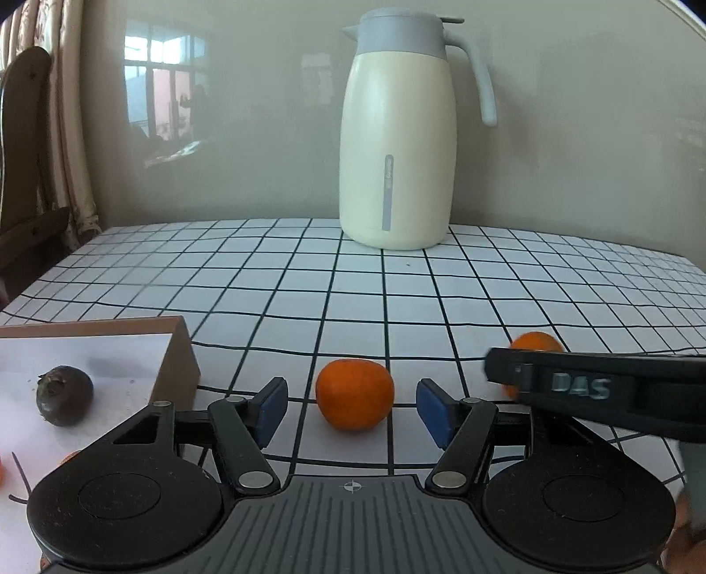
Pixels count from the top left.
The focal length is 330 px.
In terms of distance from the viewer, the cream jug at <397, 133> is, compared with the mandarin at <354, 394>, farther.
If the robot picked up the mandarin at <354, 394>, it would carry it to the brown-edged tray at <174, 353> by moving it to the left in the frame.
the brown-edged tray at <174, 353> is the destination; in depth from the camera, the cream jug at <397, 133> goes closer
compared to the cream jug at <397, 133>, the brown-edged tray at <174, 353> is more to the left in this shot.
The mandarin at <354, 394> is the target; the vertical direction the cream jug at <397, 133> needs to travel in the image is down.
